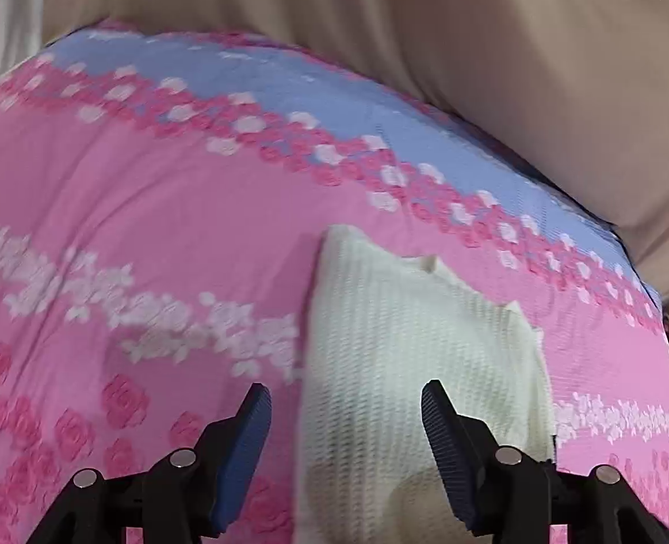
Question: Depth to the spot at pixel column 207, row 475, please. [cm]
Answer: 6.9 cm, roughly.

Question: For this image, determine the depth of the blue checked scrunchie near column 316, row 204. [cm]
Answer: I don't see the blue checked scrunchie anywhere in the frame.

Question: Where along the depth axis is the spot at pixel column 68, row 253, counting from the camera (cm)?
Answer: Maybe 23.9 cm.

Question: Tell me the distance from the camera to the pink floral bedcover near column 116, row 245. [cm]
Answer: It's 26.3 cm away.

